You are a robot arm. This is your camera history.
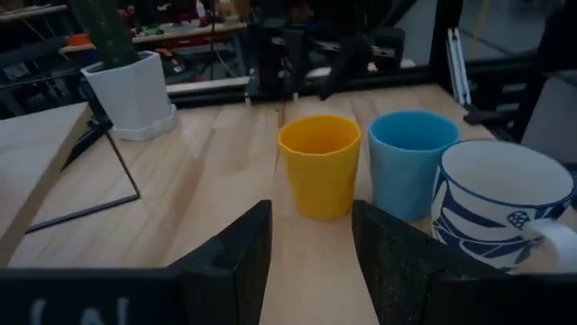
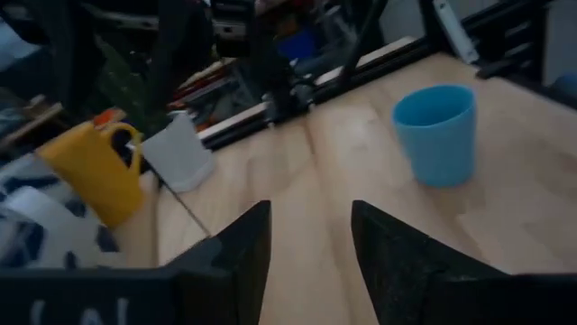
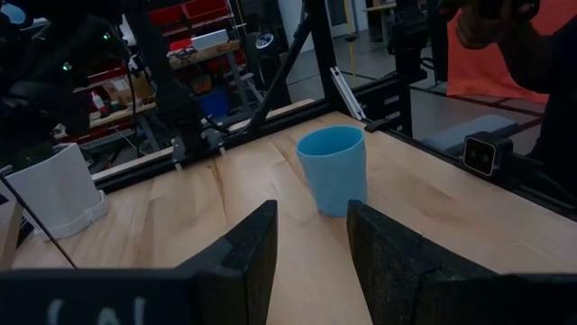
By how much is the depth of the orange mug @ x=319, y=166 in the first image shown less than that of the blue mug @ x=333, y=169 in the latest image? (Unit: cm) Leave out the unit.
5.9

